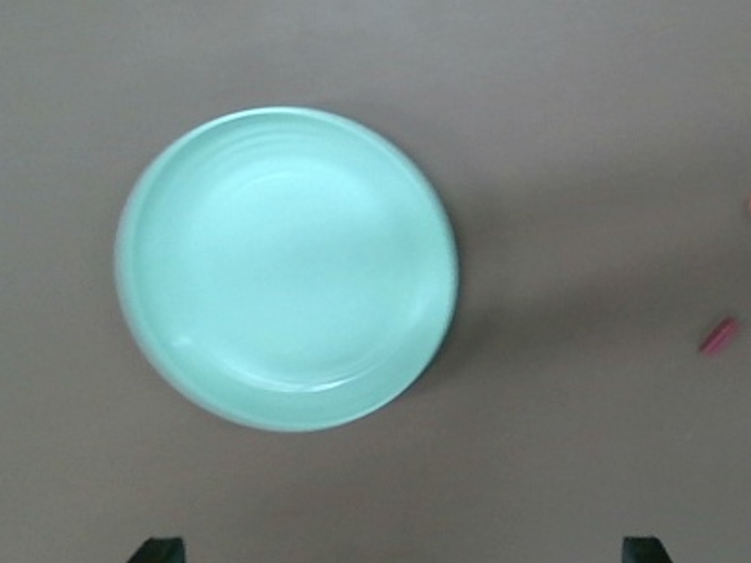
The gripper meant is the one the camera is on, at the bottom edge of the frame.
What's the fingertip-to-target distance if the target is the blue plate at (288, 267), in cm? 31.4 centimeters
